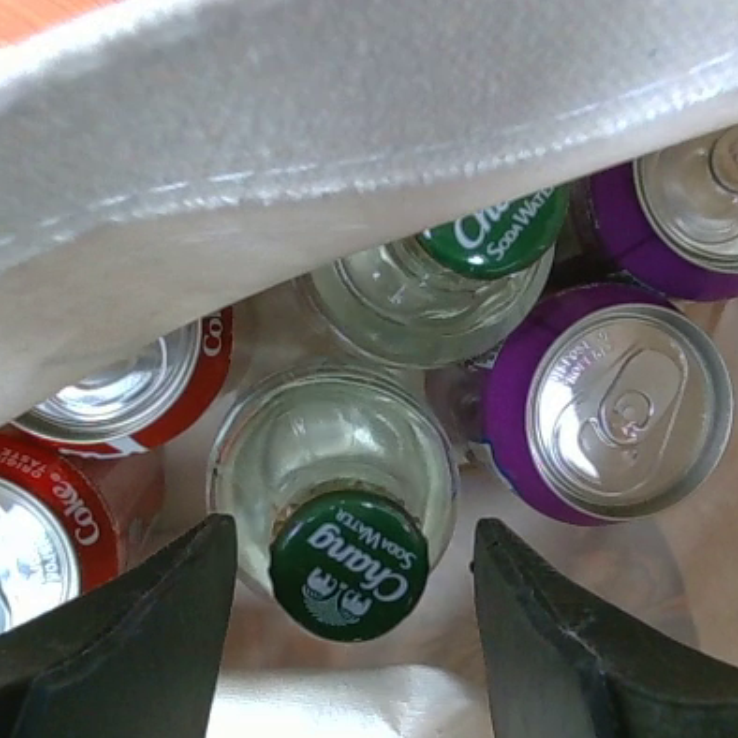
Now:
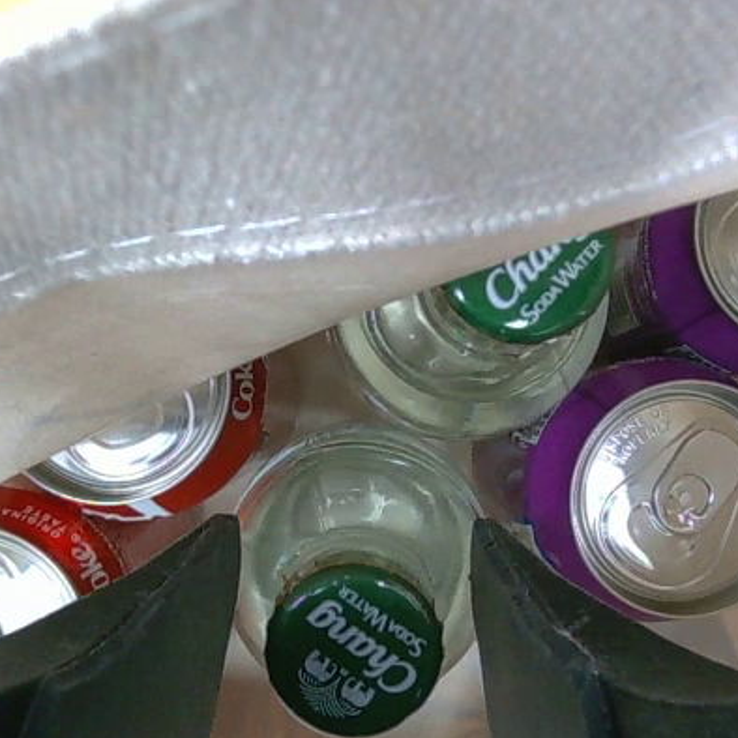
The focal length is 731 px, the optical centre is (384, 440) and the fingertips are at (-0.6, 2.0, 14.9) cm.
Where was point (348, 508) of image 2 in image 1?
[331, 440]
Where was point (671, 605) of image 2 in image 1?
[617, 510]
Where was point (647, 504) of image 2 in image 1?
[594, 420]
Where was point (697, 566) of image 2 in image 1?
[639, 473]
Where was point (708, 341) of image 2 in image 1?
[646, 266]
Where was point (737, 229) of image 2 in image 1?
[671, 160]
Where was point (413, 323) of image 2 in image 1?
[377, 262]
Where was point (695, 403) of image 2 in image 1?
[636, 325]
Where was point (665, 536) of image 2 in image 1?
[611, 448]
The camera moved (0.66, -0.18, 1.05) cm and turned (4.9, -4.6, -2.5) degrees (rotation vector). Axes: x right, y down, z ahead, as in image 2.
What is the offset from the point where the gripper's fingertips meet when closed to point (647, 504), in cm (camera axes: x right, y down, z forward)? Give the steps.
In image 1: (594, 420)
Lens distortion: small
Corrected for the turn = (594, 420) rotated by (-4.9, 4.6, 2.5) degrees = (659, 494)
Shift in x = 659 − 647 = 12 px
Pixels from centre = 659 − 384 = 275 px
Depth = (focal length × move right − pixels from centre × move ahead) ÷ shift = (731 × 0.66 − 275 × 1.05) ÷ 12 = (482.46 − 288.75) ÷ 12 = 193.71 ÷ 12 = 16.1 cm
Right of the camera = (x − centre x) × depth ÷ focal length = (647 − 384) × 16.1 ÷ 731 = 5.8 cm
Down from the camera = (y − centre y) × depth ÷ focal length = (504 − 440) × 16.1 ÷ 731 = 1.4 cm
From the fingertips = (right, down, depth) − fingertips = (5.8, 1.4, 16.1) − (-0.6, 2.0, 14.9) = (6.4, -0.6, 1.2) cm
Between the fingers? no
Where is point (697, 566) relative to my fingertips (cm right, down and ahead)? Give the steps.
In image 1: (639, 473)
Lens distortion: small
Corrected for the turn = (639, 473) rotated by (-4.9, 4.6, 2.5) degrees = (706, 551)
Shift in y = 551 − 566 = -15 px
Pixels from centre = 551 − 440 = 111 px
Depth = (focal length × move down − pixels from centre × move ahead) ÷ shift = (731 × (-0.18) − 111 × 1.05) ÷ (-15) = (-131.58 − 116.55) ÷ (-15) = -248.13 ÷ (-15) = 16.5 cm
Right of the camera = (x − centre x) × depth ÷ focal length = (697 − 384) × 16.5 ÷ 731 = 7.1 cm
Down from the camera = (y − centre y) × depth ÷ focal length = (566 − 440) × 16.5 ÷ 731 = 2.8 cm
From the fingertips = (right, down, depth) − fingertips = (7.1, 2.8, 16.5) − (-0.6, 2.0, 14.9) = (7.7, 0.8, 1.6) cm
Between the fingers? no
